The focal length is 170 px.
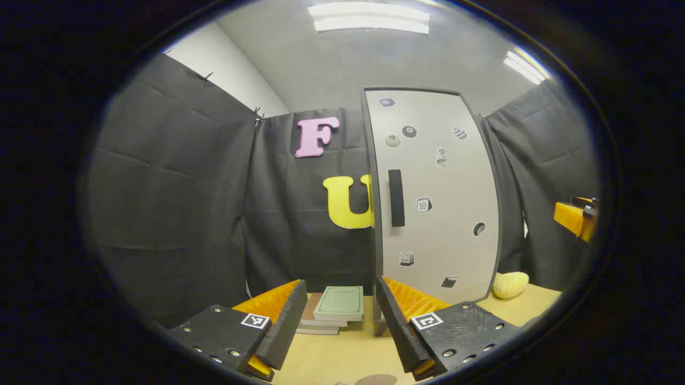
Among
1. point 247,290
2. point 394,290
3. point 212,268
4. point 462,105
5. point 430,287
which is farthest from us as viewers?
point 247,290

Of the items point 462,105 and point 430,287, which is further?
point 462,105

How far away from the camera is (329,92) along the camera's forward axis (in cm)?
226.3

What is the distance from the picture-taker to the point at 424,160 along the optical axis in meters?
0.424

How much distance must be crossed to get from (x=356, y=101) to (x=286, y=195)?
2.432 metres

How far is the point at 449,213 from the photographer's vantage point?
394mm

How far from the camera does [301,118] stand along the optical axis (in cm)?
114.3

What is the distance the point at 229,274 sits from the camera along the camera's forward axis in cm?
71.3

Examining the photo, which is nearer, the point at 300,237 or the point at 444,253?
the point at 444,253

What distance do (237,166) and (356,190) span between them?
2.588ft

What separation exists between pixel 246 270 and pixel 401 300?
1.115 metres

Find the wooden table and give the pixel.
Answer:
(343, 358)

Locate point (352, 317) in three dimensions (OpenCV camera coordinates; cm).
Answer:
(3.7, 48.6, 45.0)

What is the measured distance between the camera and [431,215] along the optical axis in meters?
0.399

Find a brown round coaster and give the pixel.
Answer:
(376, 379)

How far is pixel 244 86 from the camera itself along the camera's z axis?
4.420 ft

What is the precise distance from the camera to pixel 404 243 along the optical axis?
397mm

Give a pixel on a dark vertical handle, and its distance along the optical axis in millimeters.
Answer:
[395,197], 414 millimeters

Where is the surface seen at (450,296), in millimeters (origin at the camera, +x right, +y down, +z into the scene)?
(314, 331, 332)

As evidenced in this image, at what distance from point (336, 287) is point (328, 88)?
2809 mm
